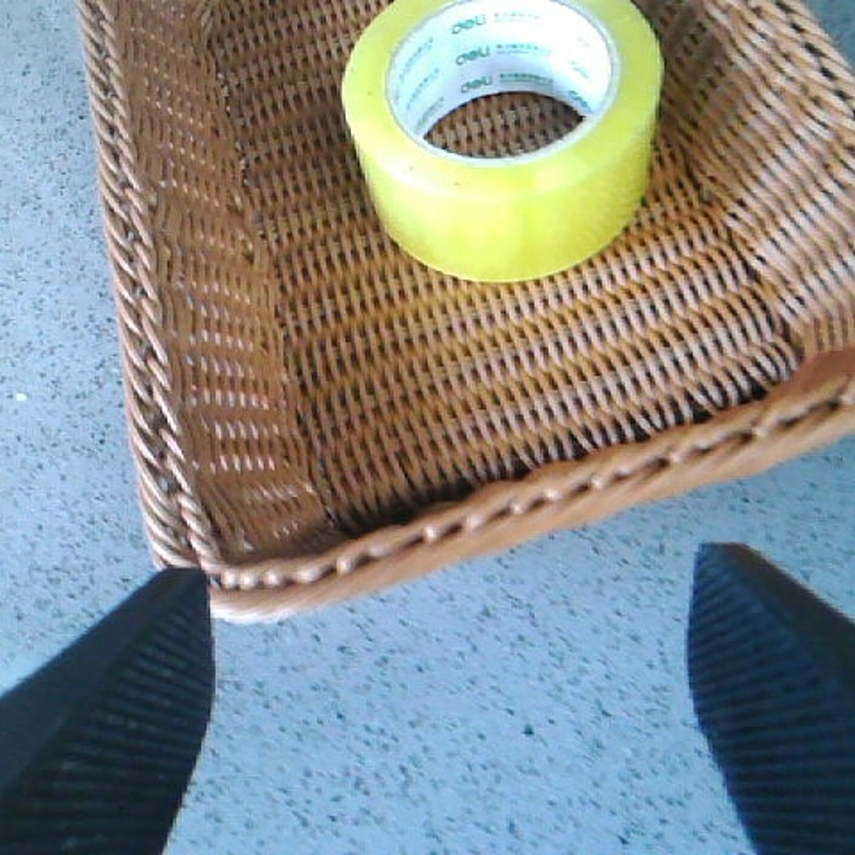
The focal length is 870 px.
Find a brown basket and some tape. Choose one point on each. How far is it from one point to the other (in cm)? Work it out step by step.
Brown basket: at (358, 419), depth: about 30.4 cm
Tape: at (529, 214), depth: about 28.9 cm
Difference in the image plane: about 9.0 cm
Depth difference = 30.4 - 28.9 = 1.5 cm
Total distance = sqrt(difference in the image plane^2 + depth difference^2) = sqrt(9.0^2 + 1.5^2) = 9.1 cm
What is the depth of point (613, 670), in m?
0.27
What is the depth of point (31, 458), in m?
0.33
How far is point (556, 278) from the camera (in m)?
0.32
